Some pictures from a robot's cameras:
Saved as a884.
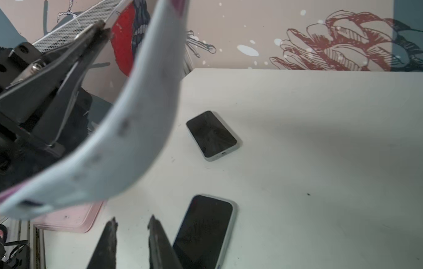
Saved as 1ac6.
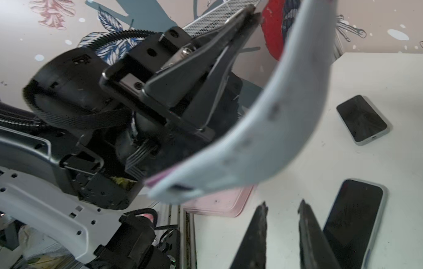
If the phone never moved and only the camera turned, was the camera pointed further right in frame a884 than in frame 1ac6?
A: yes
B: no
A

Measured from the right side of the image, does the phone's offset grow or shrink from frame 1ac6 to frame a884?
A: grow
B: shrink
A

